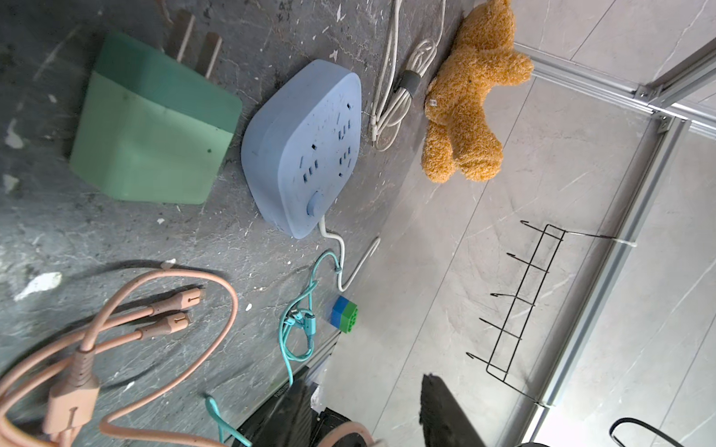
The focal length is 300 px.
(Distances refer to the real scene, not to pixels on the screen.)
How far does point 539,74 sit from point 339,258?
0.615 meters

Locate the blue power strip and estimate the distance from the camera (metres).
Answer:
(305,142), 0.174 metres

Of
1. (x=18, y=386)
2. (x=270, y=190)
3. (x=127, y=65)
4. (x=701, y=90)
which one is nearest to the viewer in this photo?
(x=127, y=65)

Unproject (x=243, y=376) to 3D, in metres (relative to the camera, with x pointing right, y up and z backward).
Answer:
(-0.118, -0.149, -0.313)

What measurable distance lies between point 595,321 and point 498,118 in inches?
18.24

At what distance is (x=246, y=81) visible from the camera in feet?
0.518

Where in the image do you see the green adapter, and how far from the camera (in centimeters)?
(153, 124), 9.7 centimeters

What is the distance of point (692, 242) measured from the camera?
0.588 metres

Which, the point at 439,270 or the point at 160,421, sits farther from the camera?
the point at 439,270

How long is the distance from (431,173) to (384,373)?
0.468m

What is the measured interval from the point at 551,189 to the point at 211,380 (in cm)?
72.2

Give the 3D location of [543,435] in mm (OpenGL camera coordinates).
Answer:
(403, -430, -632)

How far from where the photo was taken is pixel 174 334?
0.624 feet

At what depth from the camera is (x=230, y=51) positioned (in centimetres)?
14.2

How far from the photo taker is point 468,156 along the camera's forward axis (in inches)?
18.47

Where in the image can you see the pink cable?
(78, 370)

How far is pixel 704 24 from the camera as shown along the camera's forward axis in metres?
0.447

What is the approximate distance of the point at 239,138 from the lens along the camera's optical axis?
169 millimetres

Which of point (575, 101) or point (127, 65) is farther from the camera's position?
point (575, 101)

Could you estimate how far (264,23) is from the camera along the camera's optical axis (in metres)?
0.153
